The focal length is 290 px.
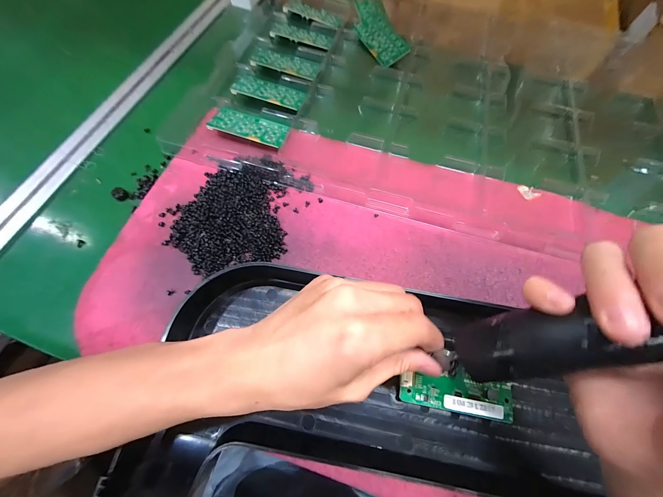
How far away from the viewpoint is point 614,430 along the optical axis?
0.468 feet

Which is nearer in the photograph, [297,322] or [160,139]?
[297,322]

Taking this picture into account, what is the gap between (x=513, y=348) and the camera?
0.15 meters

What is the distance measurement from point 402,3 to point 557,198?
71.7cm

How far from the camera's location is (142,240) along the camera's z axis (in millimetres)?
301

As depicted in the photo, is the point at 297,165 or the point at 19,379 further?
the point at 297,165

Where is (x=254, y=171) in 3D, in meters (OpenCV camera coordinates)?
(-0.090, -0.089, 0.335)

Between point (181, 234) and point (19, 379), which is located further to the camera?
point (181, 234)

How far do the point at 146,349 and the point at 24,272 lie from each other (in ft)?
0.73

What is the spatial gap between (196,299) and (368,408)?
17.4 cm

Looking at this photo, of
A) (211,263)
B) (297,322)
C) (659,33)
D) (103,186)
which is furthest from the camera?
(659,33)

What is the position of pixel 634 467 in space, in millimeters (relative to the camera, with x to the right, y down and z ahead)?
(144, 104, 136)

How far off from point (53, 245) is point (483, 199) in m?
0.48

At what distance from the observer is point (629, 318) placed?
0.378 feet

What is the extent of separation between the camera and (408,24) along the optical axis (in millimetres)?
784

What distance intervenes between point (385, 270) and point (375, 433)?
14.6 centimetres

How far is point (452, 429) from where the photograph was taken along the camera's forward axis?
0.24 meters

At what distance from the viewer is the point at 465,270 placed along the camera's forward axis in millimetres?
303

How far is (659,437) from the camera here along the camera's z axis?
129 millimetres

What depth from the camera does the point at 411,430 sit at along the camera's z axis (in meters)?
0.24

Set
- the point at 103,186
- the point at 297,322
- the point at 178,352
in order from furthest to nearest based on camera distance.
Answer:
1. the point at 103,186
2. the point at 178,352
3. the point at 297,322

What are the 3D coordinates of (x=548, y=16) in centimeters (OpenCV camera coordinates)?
(58.0, -61.9, 76.9)

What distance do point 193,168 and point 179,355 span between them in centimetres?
23.3
